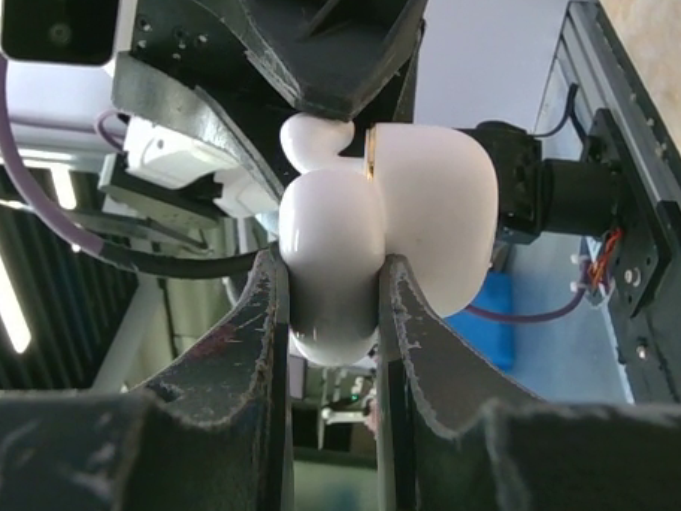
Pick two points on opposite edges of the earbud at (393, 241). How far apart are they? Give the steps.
Actual size ≈ 4.4 cm
Endpoints: (279, 239), (491, 243)
Apparent size = √((491 − 279)² + (243 − 239)²) = 212 px
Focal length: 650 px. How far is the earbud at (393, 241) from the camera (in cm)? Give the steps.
Distance = focal length × actual size ÷ apparent size = 650 × 4.4 ÷ 212 = 13.5 cm
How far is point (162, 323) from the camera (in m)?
4.521
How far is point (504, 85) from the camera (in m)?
0.831
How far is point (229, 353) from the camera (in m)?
0.088
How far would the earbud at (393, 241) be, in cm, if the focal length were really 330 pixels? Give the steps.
Distance = focal length × actual size ÷ apparent size = 330 × 4.4 ÷ 212 = 6.8 cm
